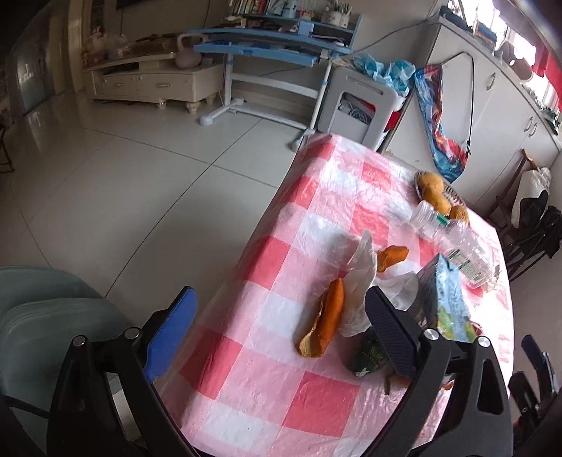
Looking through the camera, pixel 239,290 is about 0.139 m away.
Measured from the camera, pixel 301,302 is 0.143 m away.
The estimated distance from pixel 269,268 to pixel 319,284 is 0.038 m.
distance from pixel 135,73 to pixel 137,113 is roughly 0.317 m
